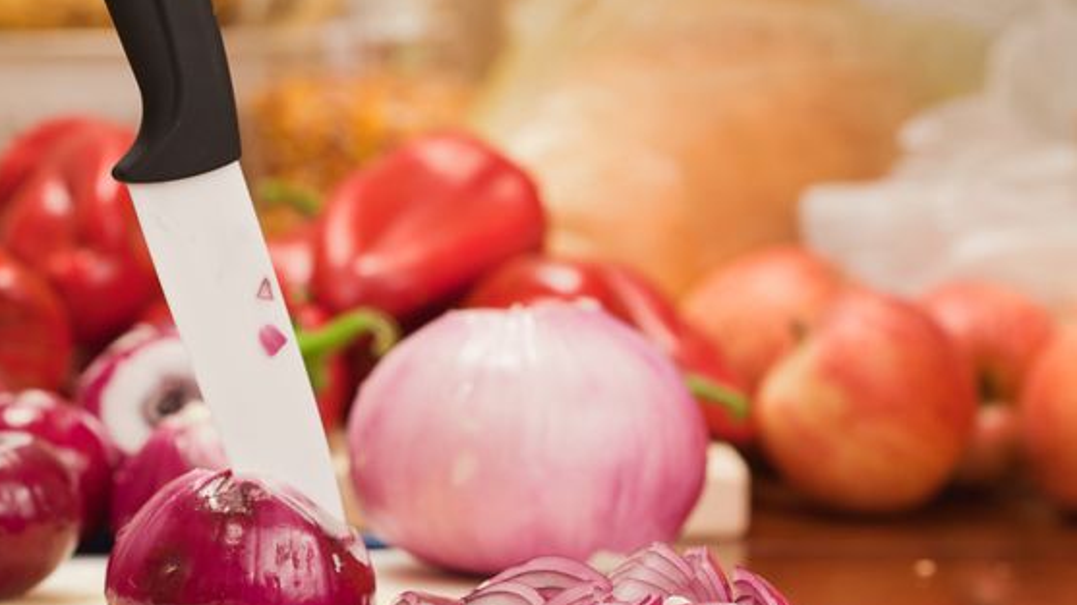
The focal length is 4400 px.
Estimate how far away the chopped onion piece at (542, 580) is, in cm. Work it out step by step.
Edge pixels: (475, 589), (608, 589)
Physical size: about 3.2 cm
Size in pixels = 608 - 475 = 133 px
Distance from the camera = focal length * physical size / size in pixels = 4400 * 3.2 / 133 = 105.9 cm
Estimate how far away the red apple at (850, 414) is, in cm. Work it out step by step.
Edge pixels: (864, 289), (864, 512)
Physical size: about 6.7 cm
Size in pixels = 512 - 289 = 223 px
Distance from the camera = focal length * physical size / size in pixels = 4400 * 6.7 / 223 = 132.2 cm
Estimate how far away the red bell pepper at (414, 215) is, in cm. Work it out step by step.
Edge pixels: (316, 299), (529, 173)
Physical size: about 8.0 cm
Size in pixels = sqrt((529 - 316)^2 + (299 - 173)^2) = 247 px
Distance from the camera = focal length * physical size / size in pixels = 4400 * 8.0 / 247 = 142.5 cm
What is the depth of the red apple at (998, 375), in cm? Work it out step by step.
Edge pixels: (962, 280), (1004, 477)
Physical size: about 6.3 cm
Size in pixels = sqrt((1004 - 962)^2 + (477 - 280)^2) = 201 px
Distance from the camera = focal length * physical size / size in pixels = 4400 * 6.3 / 201 = 137.9 cm
